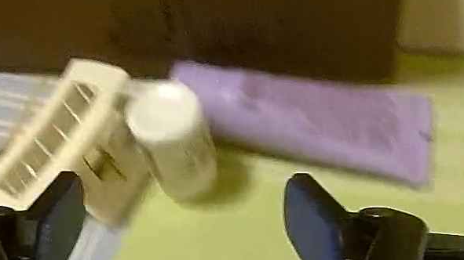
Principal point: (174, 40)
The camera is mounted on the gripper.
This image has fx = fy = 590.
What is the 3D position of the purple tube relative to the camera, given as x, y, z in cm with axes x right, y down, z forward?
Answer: [7.8, 3.5, 22.5]
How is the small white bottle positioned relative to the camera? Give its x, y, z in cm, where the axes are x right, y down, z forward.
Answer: [-0.7, 2.6, 20.7]
